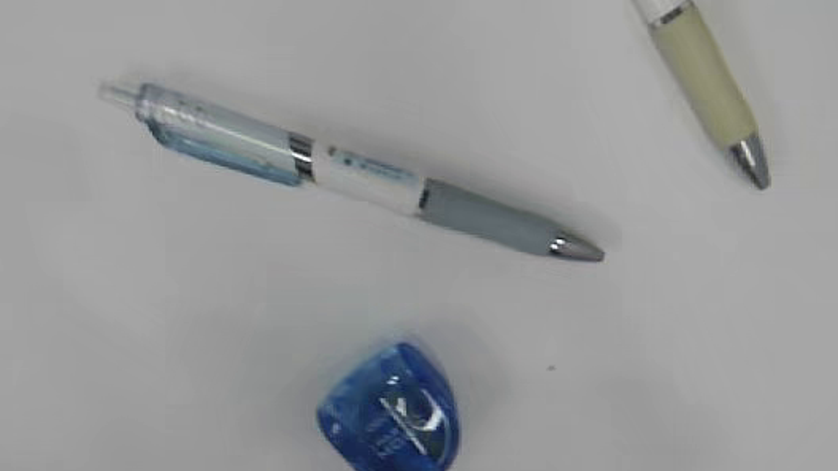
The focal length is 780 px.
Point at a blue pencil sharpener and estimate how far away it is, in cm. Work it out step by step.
Location: (391, 413)
Edges: (349, 462), (446, 380)
Apparent size = √((446 − 349)² + (462 − 380)²) = 127 px
Physical size ≈ 3.8 cm
Distance = focal length × physical size ÷ apparent size = 780 × 3.8 ÷ 127 = 23.3 cm
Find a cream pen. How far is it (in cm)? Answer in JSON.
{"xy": [703, 70], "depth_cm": 20.7}
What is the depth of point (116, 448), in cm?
25.7
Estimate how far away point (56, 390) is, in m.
0.253
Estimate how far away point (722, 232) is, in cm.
22.8
